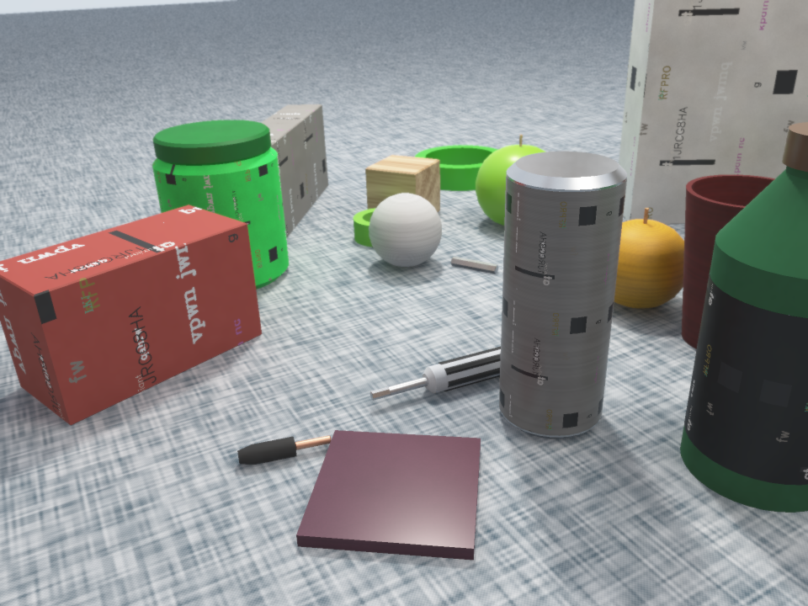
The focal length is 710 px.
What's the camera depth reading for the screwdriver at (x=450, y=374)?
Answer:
15.4 inches
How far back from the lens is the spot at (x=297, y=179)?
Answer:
25.7 inches
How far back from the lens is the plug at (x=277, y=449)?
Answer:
13.5 inches
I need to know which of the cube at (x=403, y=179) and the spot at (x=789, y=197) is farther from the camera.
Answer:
The cube at (x=403, y=179)
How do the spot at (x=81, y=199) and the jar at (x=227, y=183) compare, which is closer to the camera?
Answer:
The jar at (x=227, y=183)
